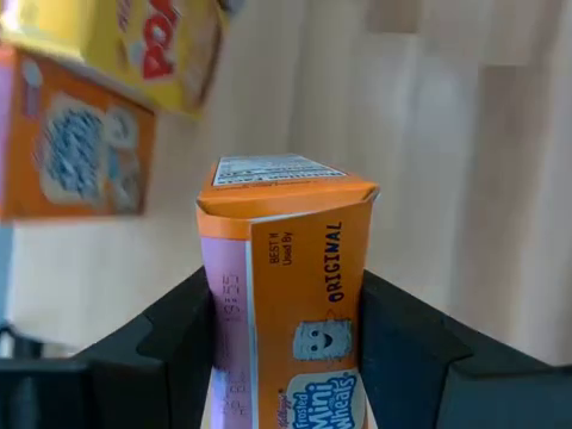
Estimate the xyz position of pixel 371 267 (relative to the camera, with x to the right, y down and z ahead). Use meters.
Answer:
(0.060, 0.038, 0.283)

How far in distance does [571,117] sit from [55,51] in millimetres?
298

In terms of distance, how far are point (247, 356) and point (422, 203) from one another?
0.736 feet

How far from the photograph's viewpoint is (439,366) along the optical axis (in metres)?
0.06

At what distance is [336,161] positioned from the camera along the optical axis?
0.28m

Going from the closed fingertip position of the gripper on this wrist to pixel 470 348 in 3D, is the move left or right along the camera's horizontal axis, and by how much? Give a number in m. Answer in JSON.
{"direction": "right", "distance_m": 0.030}

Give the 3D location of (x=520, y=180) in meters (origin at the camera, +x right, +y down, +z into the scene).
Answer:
(0.154, -0.022, 0.269)

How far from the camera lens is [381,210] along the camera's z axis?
28.1 centimetres

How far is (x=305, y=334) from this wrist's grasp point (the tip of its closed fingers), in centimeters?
2.8

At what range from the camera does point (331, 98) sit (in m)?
0.28

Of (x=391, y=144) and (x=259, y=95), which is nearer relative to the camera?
(x=259, y=95)

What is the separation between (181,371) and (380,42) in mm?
274

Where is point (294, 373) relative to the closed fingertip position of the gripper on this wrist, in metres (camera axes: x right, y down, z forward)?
(0.002, 0.014, -0.026)

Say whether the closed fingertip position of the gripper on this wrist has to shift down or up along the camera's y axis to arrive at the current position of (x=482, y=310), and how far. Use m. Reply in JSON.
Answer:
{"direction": "down", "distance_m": 0.045}

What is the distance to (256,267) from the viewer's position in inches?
2.99

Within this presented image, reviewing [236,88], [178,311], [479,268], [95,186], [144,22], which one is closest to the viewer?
[178,311]

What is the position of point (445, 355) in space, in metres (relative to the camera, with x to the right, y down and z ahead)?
(0.025, 0.023, 0.064)

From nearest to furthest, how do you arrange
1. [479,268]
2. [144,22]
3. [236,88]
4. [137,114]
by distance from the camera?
[144,22] → [137,114] → [236,88] → [479,268]

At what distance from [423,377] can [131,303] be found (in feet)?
0.78

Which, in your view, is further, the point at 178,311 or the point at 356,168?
the point at 356,168

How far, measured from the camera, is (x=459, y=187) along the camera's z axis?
274mm

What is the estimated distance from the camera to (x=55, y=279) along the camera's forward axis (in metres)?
0.27

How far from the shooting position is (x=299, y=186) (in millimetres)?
82

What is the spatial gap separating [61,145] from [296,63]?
14.7 centimetres

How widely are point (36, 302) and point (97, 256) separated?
6.3cm

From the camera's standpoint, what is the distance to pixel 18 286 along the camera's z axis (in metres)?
0.27

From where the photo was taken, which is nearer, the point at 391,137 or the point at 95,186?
the point at 95,186
